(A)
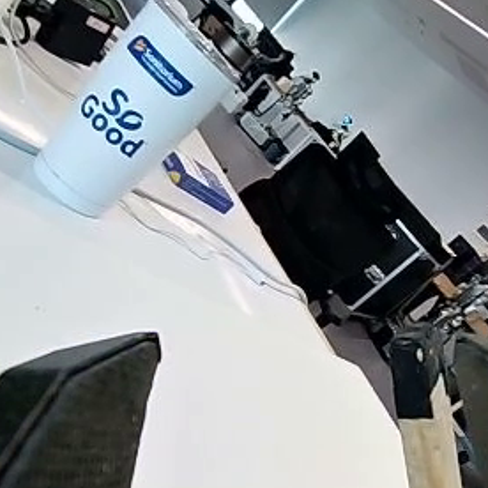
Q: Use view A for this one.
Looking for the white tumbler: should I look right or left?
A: left
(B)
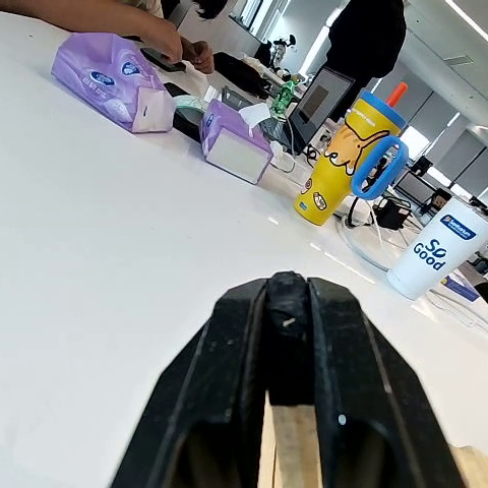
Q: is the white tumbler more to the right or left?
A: right
